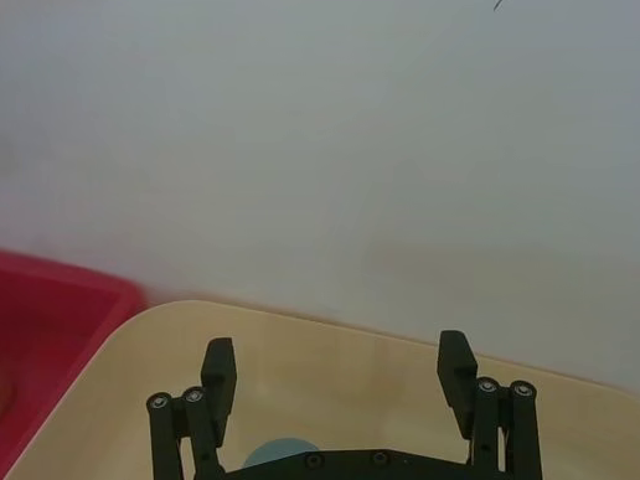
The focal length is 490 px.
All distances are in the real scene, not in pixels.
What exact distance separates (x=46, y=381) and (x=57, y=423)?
0.349 ft

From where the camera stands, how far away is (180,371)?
359 mm

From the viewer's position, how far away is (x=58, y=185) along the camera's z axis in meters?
0.311

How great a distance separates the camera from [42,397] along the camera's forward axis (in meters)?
0.343

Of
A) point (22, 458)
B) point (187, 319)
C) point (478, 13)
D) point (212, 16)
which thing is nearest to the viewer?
point (478, 13)

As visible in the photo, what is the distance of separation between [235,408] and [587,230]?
0.834ft

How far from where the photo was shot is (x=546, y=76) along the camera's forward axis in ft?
0.603

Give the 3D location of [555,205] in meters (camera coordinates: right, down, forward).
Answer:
(0.105, -0.016, 0.218)

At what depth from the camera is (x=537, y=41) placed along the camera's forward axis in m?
0.177

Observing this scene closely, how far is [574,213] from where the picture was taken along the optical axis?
218 millimetres

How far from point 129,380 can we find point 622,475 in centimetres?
32.2

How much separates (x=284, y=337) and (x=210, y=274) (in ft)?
0.215

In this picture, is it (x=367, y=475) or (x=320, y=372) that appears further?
(x=320, y=372)

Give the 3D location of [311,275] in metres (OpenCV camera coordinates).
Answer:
(-0.005, 0.022, 0.300)

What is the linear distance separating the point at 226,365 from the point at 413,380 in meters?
0.187

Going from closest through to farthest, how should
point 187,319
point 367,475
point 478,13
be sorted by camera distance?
point 367,475, point 478,13, point 187,319

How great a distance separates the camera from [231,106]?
0.776 ft

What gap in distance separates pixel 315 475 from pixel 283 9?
173 millimetres

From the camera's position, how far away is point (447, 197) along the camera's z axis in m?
0.234

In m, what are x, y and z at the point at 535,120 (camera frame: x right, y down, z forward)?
(0.087, -0.048, 0.196)

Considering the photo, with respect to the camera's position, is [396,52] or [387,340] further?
[387,340]

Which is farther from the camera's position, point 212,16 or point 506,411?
point 212,16

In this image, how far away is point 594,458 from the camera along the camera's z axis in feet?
1.015
